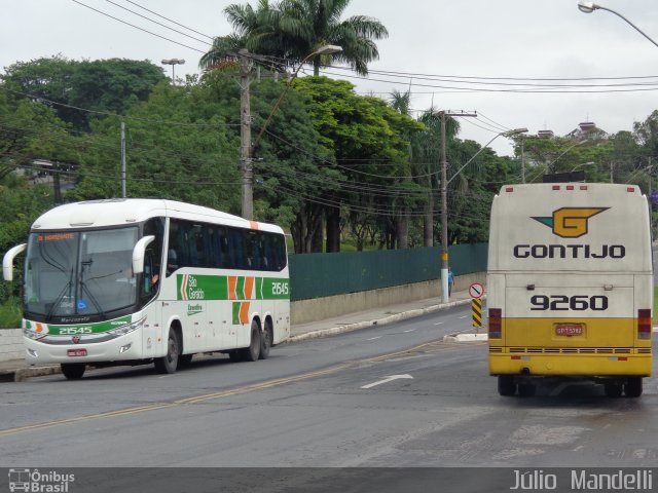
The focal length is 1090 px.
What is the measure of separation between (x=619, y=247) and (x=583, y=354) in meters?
1.65

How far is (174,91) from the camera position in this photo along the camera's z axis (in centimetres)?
5569

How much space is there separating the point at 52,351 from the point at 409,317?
32919 mm

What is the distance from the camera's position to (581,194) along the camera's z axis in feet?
52.5

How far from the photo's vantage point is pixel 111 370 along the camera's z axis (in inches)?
1053

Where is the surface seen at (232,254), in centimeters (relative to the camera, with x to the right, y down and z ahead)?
(-242, 19, 2742)

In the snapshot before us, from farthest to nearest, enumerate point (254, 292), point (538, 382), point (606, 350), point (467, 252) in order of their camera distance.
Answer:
point (467, 252)
point (254, 292)
point (538, 382)
point (606, 350)

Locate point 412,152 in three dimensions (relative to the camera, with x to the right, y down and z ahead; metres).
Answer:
(5.19, -5.83, 67.50)

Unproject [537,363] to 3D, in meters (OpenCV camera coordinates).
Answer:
(3.03, 1.70, 15.88)

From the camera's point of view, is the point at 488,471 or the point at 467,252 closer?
the point at 488,471

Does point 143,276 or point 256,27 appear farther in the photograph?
point 256,27

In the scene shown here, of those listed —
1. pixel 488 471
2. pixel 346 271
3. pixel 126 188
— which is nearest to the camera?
pixel 488 471

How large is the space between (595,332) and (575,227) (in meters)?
1.56

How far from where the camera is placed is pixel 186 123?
156 ft

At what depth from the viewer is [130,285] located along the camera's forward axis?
2175cm

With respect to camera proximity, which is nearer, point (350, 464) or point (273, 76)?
point (350, 464)

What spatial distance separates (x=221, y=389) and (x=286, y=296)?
44.2 ft

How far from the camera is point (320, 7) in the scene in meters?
63.2

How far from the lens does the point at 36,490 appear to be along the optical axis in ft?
30.0

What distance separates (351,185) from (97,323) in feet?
127

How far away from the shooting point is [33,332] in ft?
71.1

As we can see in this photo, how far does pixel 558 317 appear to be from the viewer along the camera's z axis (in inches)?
623

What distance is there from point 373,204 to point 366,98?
7139mm
